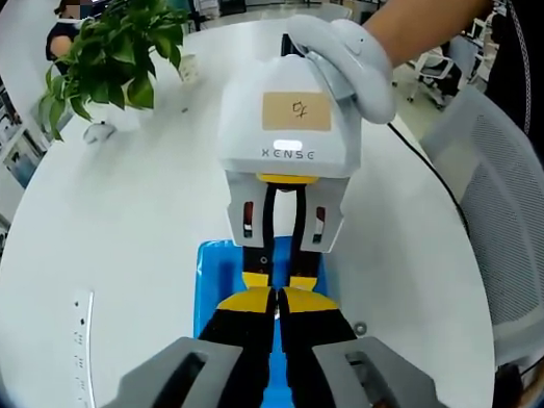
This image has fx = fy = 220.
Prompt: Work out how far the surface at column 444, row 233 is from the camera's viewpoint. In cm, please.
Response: ~24.4 cm

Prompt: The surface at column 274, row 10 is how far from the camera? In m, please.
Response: ~3.799 m

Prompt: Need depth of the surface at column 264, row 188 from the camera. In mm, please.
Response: ~152 mm

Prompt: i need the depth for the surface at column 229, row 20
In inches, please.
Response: ~144.9 in

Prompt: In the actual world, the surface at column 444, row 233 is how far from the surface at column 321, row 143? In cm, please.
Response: ~28.9 cm

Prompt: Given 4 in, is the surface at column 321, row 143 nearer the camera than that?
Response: yes

